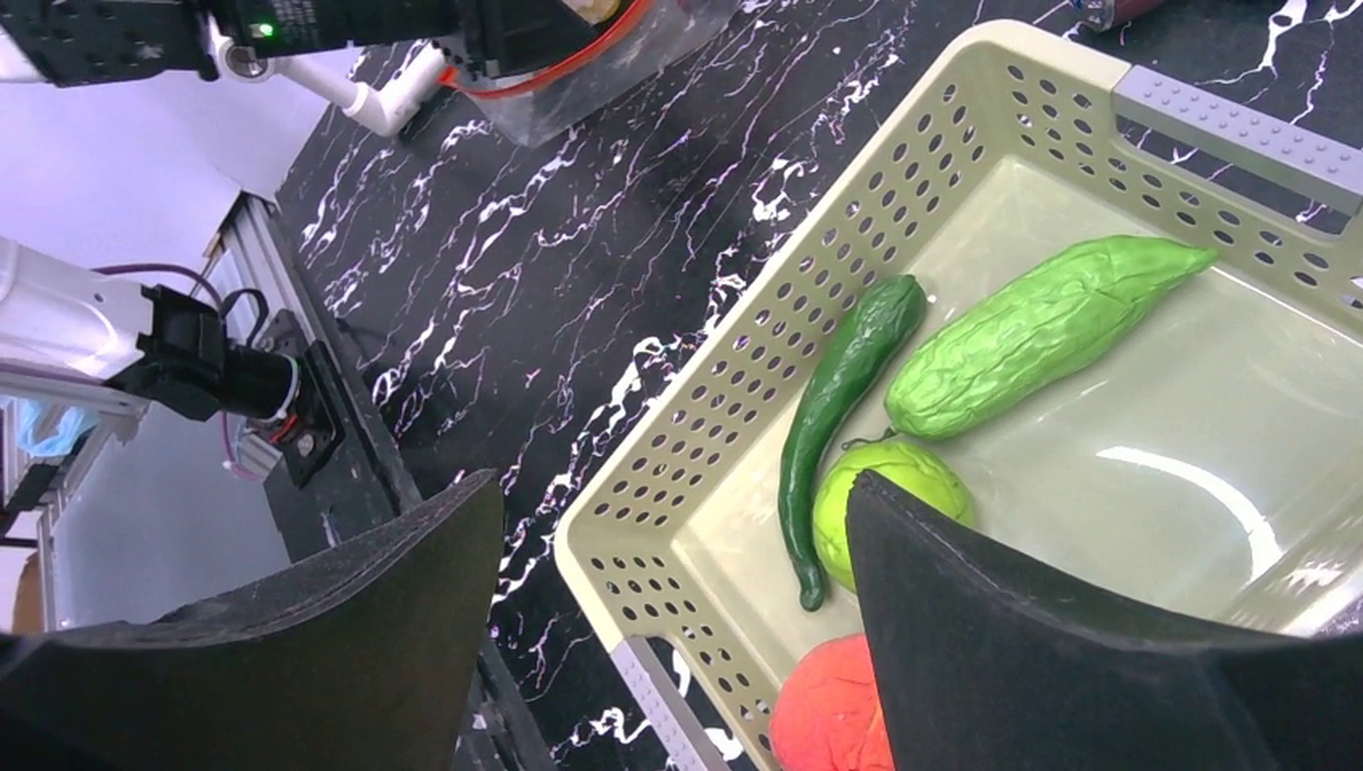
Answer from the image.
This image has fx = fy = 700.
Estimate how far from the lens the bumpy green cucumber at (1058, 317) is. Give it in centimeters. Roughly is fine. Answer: 27 cm
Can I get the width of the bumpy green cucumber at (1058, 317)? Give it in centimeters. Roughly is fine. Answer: 4 cm
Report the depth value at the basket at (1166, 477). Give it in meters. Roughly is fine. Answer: 0.27 m
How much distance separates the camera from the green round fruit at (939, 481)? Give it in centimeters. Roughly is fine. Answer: 27 cm
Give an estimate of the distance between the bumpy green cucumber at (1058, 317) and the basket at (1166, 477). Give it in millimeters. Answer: 77 mm
